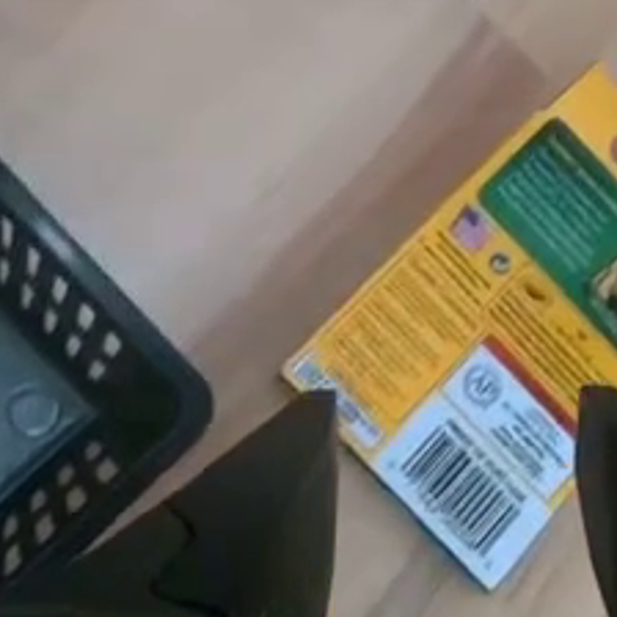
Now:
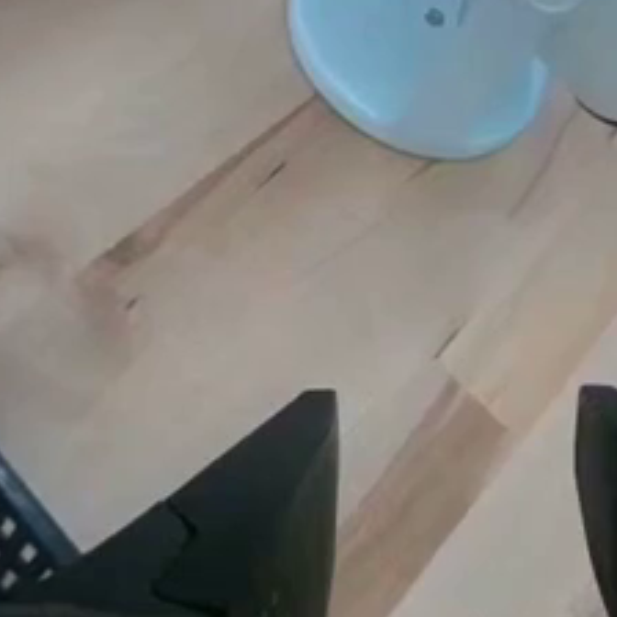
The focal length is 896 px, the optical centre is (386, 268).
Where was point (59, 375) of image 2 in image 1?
[13, 9]
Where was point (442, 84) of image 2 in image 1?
out of view
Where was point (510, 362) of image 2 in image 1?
[557, 0]
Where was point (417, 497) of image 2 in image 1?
[443, 150]
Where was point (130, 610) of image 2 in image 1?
on the gripper
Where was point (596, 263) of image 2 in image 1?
out of view
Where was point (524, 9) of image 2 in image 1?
out of view
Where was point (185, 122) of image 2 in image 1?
out of view
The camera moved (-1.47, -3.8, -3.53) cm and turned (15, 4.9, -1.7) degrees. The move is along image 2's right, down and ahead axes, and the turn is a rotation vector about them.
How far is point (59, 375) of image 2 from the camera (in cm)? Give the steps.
Match in image 1: (13, 9)
Lens distortion: small
Corrected for the turn = (13, 9) rotated by (-15, -4.9, 1.7) degrees = (-58, 233)
Parallax in y = 233 - 375 = -142 px
Pixels from centre = 233 - 268 = -35 px
Depth = (focal length * move down - pixels from centre * move ahead) / parallax = (896 * (-3.8) - (-35) * (-3.53)) / (-142) = (-3404.8 - 123.55) / (-142) = -3528.35 / (-142) = 24.8 cm
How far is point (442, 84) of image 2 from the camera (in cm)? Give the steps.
Match in image 1: out of view, so can't triangulate
Depth ≈ 27.6 cm
